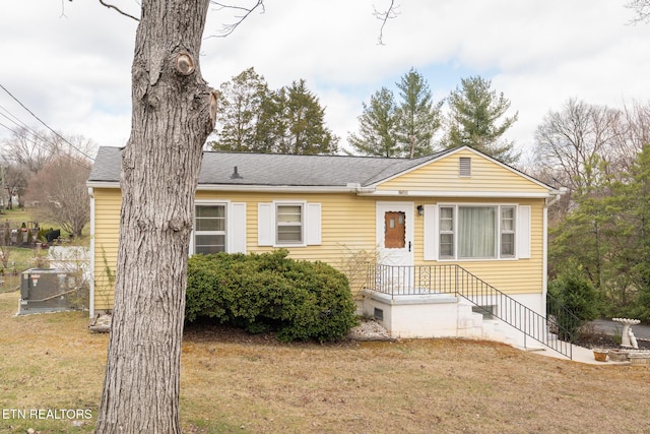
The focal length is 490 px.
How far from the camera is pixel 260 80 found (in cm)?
3378

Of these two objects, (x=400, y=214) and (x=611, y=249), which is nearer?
(x=400, y=214)

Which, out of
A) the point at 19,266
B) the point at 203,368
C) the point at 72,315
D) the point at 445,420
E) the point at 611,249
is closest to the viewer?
the point at 445,420

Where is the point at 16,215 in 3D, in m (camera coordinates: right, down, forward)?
(-27.69, -0.09, 43.78)

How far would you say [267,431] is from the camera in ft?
15.0

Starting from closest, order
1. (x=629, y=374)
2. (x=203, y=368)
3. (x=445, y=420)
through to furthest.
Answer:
(x=445, y=420) < (x=203, y=368) < (x=629, y=374)

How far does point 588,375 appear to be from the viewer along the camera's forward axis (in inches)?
331

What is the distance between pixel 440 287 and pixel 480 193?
2.49 meters

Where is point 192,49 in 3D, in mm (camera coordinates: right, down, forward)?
(-964, -1219, 3545)

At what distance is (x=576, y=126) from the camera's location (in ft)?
99.1

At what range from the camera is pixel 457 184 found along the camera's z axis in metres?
11.8

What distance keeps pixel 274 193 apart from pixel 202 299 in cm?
330

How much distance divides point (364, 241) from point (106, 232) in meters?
5.69

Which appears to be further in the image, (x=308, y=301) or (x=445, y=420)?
(x=308, y=301)

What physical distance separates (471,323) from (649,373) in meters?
3.28

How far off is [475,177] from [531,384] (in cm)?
592

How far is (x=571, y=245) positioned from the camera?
16.3 m

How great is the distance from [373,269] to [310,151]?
75.0 ft

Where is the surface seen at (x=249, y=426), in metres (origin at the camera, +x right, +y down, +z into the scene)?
(-0.72, 2.00, 4.65)

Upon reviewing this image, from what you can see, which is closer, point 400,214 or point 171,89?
point 171,89

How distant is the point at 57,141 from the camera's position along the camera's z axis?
43062 mm

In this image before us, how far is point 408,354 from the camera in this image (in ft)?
28.9

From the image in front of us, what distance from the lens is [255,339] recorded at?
9.07 m
